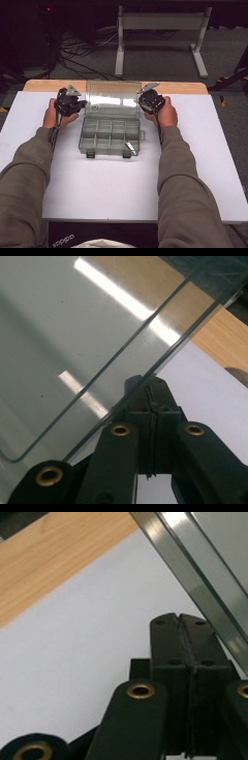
Q1. Is it more than 70 cm from the camera to the point at (9, 524)? Write 1 for yes and 0 for no.
A1. 1

Q2. What is the distance between the camera and the point at (161, 714), in centimeters?
A2. 6.8 cm

Q3. What's the depth to the point at (120, 572), in centimeters?
A3. 18.8 cm

Q4. Which would the camera see as farther away: the point at (9, 531) or the point at (63, 702)?
A4. The point at (9, 531)

Q5. How much is the distance from the point at (161, 714) to the point at (63, 702), in centimeters?
A5. 8.9 cm

Q6. Does the gap between the lens and the point at (70, 566) exceed 39 cm? Write 1 for yes and 0 for no.
A6. 0

Q7. What's the spatial distance between the point at (80, 688) and the point at (9, 524), in centimeters?
A7. 150.4 cm

Q8. Estimate, in the real 3D scene, the distance from the point at (9, 531) to the point at (120, 572). In centimeters, please.
A8. 141.1 cm

